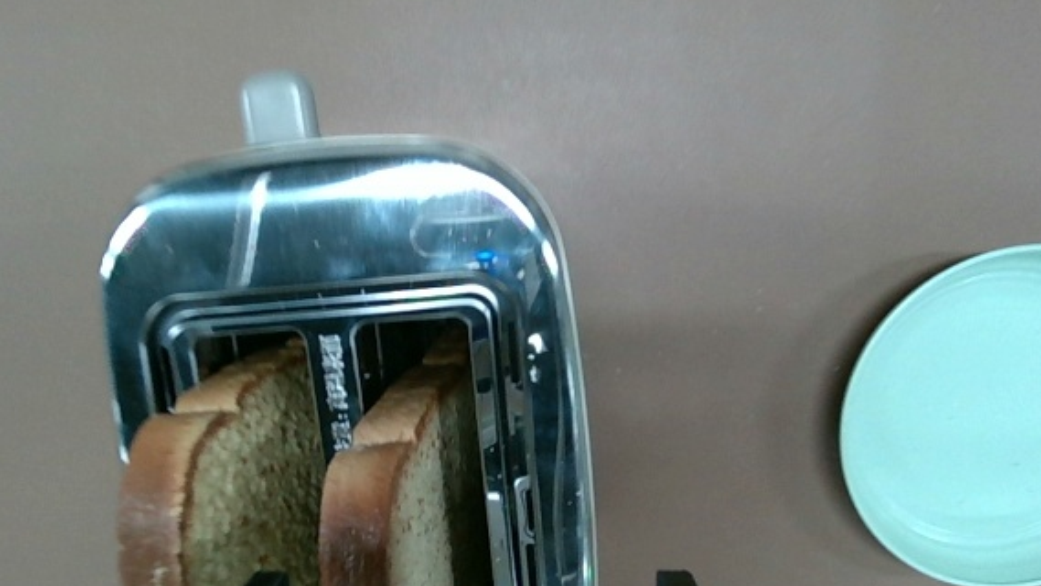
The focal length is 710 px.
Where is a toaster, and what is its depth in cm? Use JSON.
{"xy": [352, 248], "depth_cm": 21.6}
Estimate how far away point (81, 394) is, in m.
0.415
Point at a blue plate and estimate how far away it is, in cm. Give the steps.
Location: (970, 412)
Opposite edges: (968, 260), (968, 585)
Apparent size = 585 - 260 = 325 px
True size ≈ 19.0 cm
Depth = focal length * true size / apparent size = 710 * 19.0 / 325 = 41.5 cm
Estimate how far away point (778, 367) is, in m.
0.408
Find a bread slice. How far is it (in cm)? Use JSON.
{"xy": [222, 482], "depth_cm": 20.4}
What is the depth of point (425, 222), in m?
0.214
